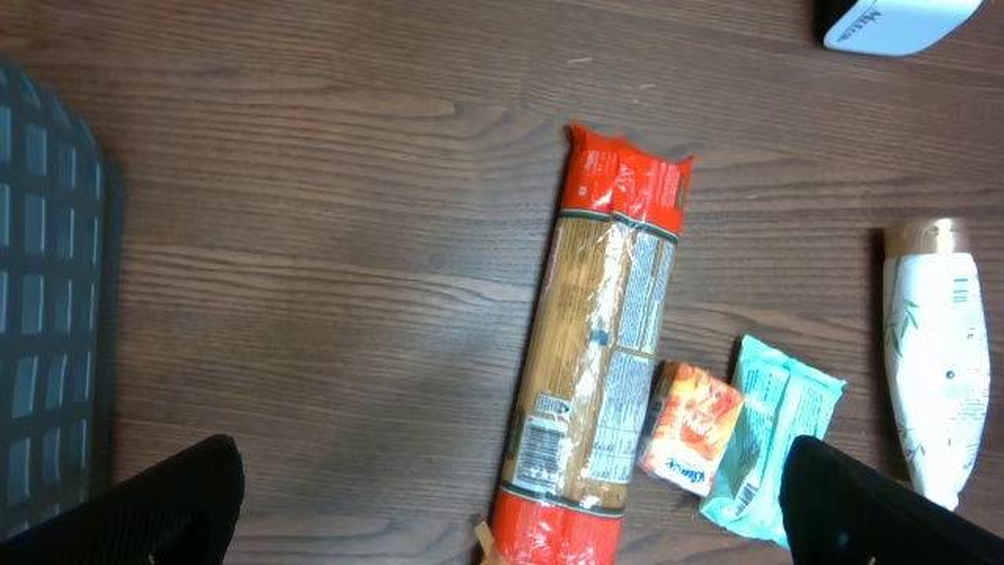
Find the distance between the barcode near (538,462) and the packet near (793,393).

Roughly 18.4cm.

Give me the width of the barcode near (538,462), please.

Roughly 2.5cm.

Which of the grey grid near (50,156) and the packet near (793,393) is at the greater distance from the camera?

The packet.

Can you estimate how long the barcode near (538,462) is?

Roughly 4.2cm.

